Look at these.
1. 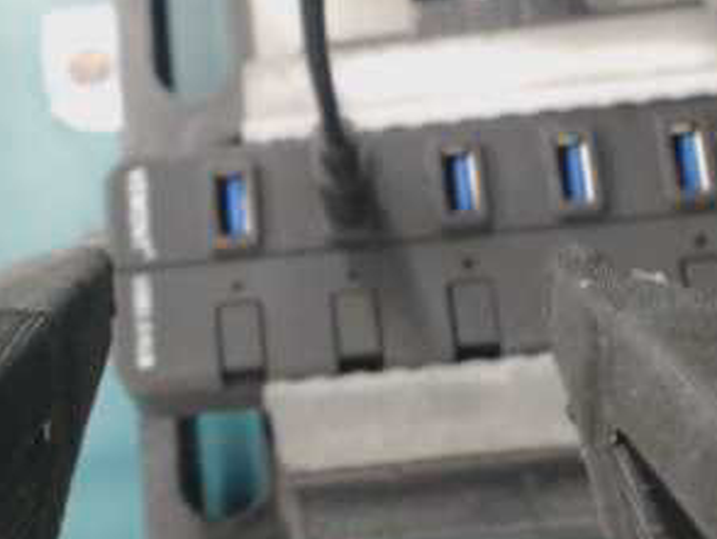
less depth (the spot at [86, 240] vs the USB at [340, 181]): the USB at [340, 181]
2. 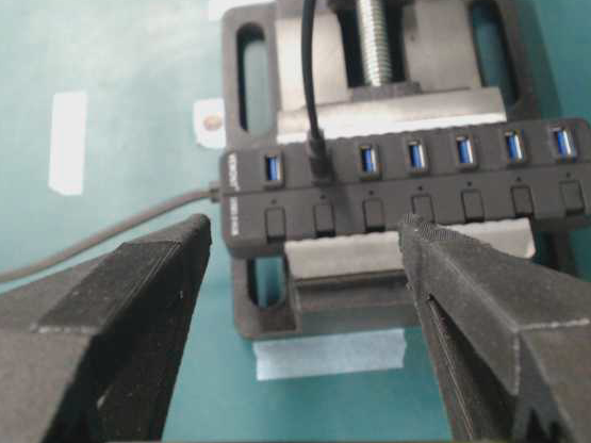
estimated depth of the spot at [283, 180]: 294mm
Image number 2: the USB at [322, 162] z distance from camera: 289mm
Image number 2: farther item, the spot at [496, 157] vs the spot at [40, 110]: the spot at [40, 110]
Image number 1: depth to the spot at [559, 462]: 273mm
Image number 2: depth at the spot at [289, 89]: 344mm
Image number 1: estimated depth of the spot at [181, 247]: 285mm
